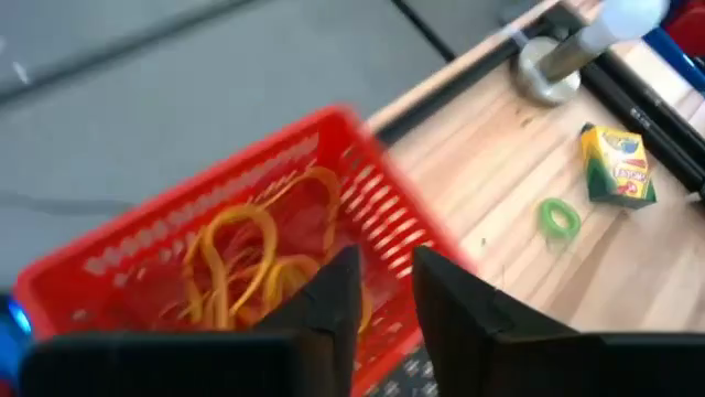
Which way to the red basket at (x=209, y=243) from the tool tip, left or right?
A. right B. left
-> B.
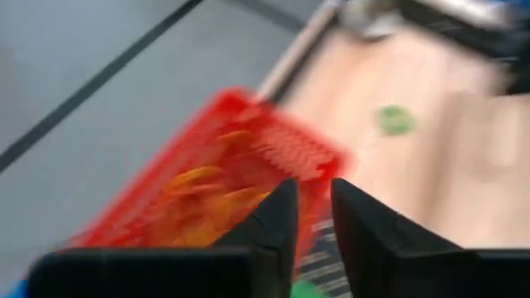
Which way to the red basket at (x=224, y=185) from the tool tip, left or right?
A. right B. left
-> B.
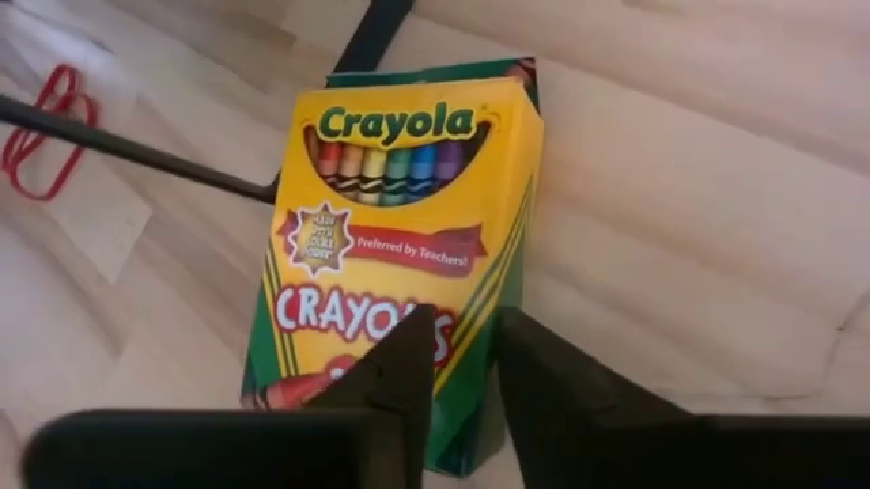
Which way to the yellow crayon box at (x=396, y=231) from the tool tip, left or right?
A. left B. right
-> A.
